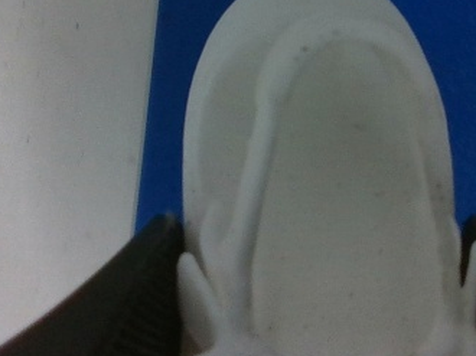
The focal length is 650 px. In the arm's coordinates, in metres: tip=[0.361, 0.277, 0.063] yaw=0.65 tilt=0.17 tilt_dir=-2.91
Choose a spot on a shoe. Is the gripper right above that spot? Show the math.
Shoe: pixel (320, 261)
Going straight down, the gripper lands at: (312, 282)
Offset right in the image: about 0.001 m
Offset up in the image: about 0.007 m
Image right, in the arm's axes = (cos(yaw), sin(yaw)) = (cos(0.65), sin(0.65)) = (0.796, 0.605)
Image up, in the arm's axes = (-sin(yaw), cos(yaw)) = (-0.605, 0.796)
Move = offset right * image right + offset up * image up = 0.001 * (0.796, 0.605) + 0.007 * (-0.605, 0.796) = (-0.003, 0.006) m
Goal = tip + move = (0.361, 0.277) + (-0.003, 0.006) = (0.358, 0.283) m
Length of the move = sqrt((-0.003)^2 + 0.006^2) = 0.007 m
Lined up (within 0.02 m)? 0.007 < 0.02, so yes
